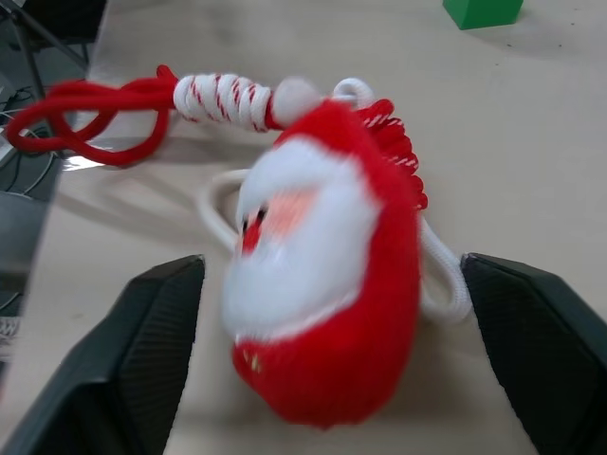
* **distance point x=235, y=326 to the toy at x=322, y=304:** 19 mm
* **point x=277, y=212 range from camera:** 83 mm
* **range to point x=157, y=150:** 157 mm
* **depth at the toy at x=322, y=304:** 73 mm
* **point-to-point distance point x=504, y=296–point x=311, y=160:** 52 mm
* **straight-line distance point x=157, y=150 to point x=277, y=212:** 96 mm
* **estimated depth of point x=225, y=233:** 128 mm
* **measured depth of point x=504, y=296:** 81 mm
